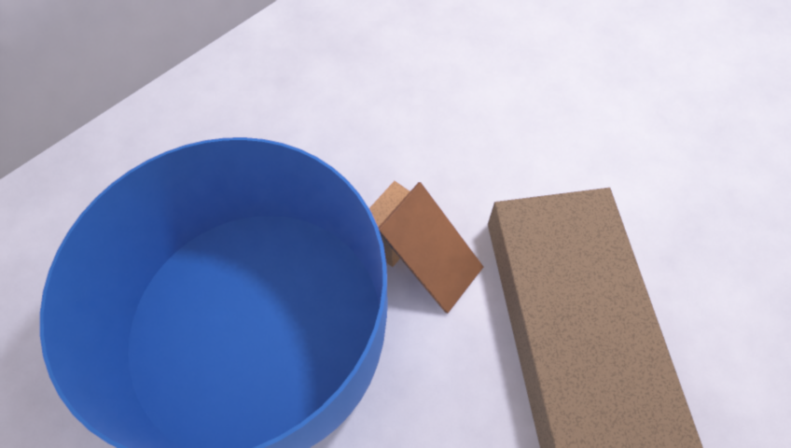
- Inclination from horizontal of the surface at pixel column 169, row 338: 0 deg
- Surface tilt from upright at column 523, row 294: 89 deg
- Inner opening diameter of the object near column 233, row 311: 23 centimeters
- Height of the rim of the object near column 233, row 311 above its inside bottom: 12 centimeters
